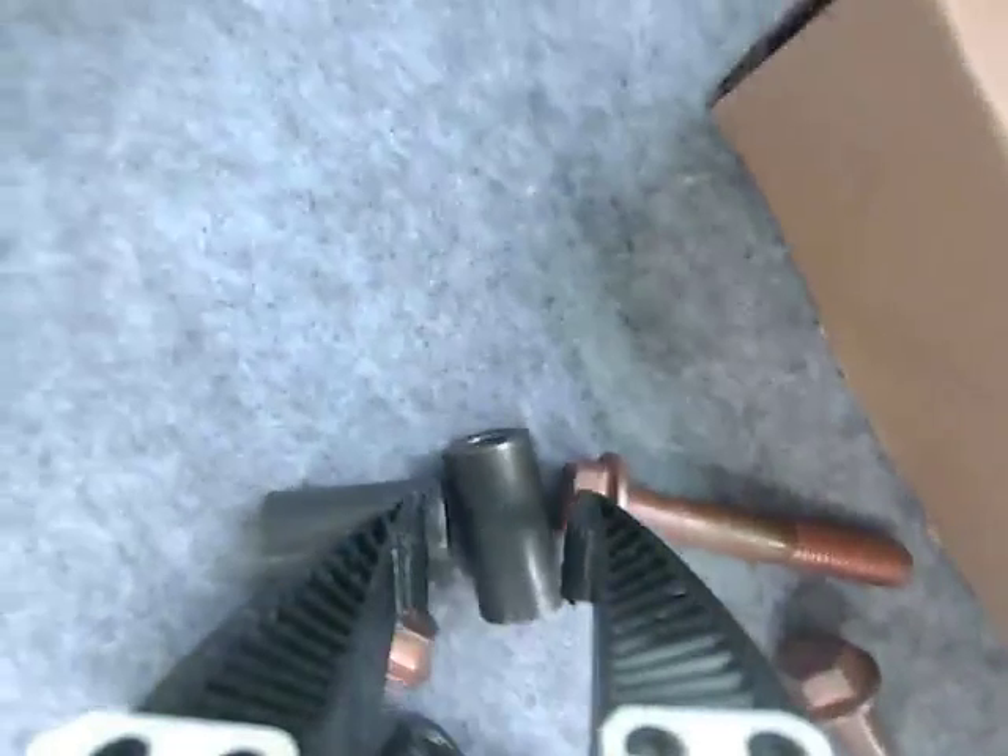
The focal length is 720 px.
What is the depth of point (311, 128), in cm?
14.2
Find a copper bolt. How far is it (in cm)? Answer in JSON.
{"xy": [848, 552], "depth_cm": 14.7}
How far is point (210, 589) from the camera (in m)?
0.14
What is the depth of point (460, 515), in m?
0.14
